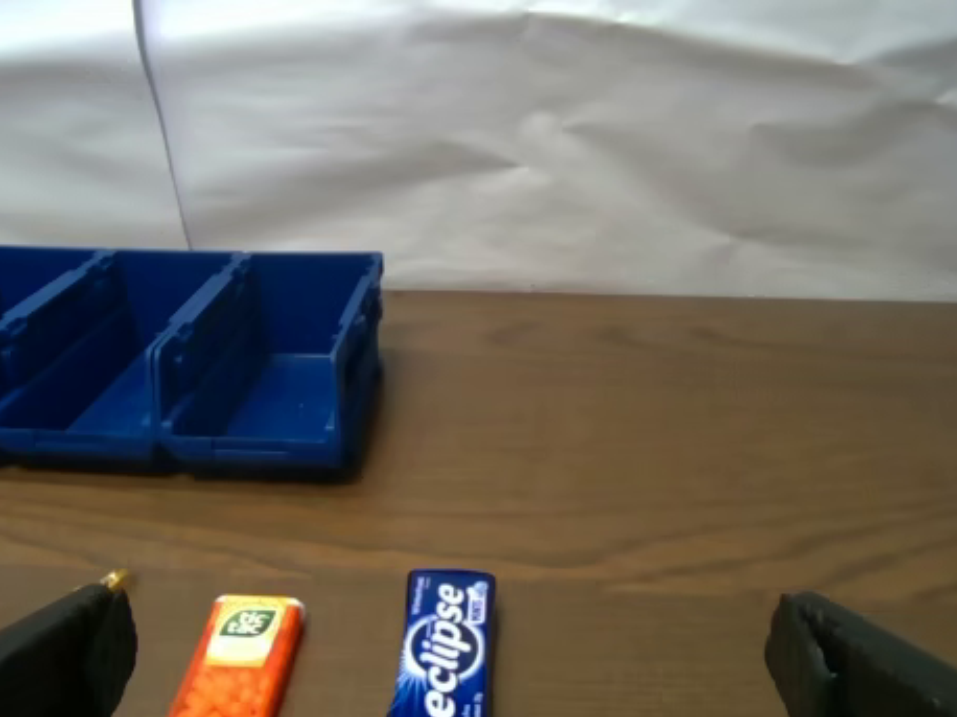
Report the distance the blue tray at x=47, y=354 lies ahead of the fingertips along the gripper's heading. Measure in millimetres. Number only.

289

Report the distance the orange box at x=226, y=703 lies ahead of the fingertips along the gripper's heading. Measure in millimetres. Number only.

90

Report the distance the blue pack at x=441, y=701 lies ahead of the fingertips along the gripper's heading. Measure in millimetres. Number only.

82

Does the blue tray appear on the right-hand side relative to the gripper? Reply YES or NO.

NO

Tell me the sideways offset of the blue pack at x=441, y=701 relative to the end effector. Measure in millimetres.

left by 7

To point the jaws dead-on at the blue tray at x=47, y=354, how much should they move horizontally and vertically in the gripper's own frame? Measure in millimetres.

left by 252 / down by 104

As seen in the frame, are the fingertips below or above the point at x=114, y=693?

above

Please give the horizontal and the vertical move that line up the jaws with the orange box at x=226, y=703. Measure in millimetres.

left by 87 / down by 149

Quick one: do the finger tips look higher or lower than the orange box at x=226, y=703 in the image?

higher

